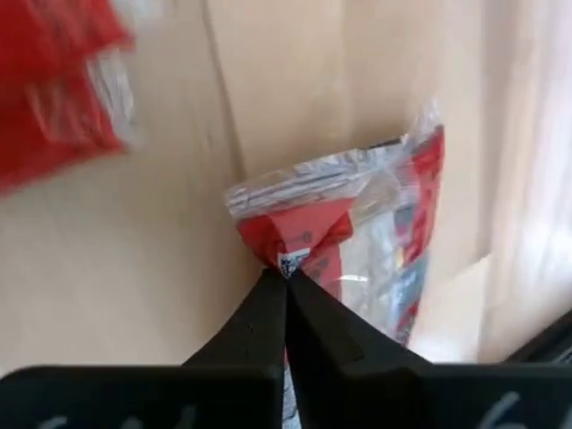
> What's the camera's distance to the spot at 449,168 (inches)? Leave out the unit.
7.3
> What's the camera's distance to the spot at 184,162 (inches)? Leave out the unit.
4.6
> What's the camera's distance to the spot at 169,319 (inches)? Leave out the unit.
5.2
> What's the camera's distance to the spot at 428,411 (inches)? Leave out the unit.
1.5
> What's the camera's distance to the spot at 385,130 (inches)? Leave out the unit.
6.2
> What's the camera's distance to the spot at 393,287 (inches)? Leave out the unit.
6.7
